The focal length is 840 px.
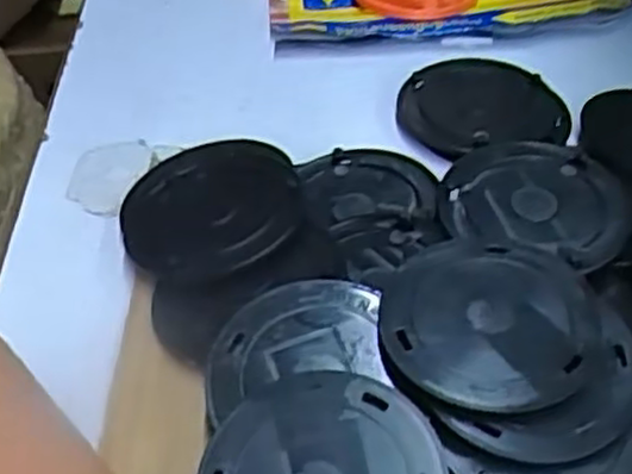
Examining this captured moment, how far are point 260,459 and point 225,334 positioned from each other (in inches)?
1.75

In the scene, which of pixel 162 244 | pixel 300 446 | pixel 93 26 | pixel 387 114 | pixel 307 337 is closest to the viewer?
pixel 300 446

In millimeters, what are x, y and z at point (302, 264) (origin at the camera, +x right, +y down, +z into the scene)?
(-4, 9, 281)

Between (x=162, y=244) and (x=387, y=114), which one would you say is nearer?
(x=162, y=244)

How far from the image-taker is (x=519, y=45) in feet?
1.338

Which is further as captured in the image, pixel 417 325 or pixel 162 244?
pixel 162 244

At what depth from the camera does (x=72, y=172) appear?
0.349 m

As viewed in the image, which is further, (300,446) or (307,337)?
(307,337)

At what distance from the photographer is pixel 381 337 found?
251mm

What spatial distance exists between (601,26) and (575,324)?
216 mm

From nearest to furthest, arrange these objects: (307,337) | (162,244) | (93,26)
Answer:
(307,337)
(162,244)
(93,26)

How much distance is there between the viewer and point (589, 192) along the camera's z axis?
0.987 ft

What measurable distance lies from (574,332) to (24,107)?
2.018ft

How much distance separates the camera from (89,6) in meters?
0.460

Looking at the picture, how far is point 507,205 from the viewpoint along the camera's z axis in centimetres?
29.4

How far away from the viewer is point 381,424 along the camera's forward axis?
0.233 metres

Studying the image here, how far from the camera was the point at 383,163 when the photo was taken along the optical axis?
1.079ft

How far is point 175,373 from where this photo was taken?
0.884ft

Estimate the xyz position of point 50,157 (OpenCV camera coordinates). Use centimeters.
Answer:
(-11.1, -3.3, 35.6)

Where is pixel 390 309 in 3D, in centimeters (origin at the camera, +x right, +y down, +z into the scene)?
(2.3, 2.2, 25.7)

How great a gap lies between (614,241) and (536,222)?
0.089 feet

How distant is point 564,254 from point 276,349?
0.101 metres

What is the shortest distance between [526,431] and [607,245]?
0.083m
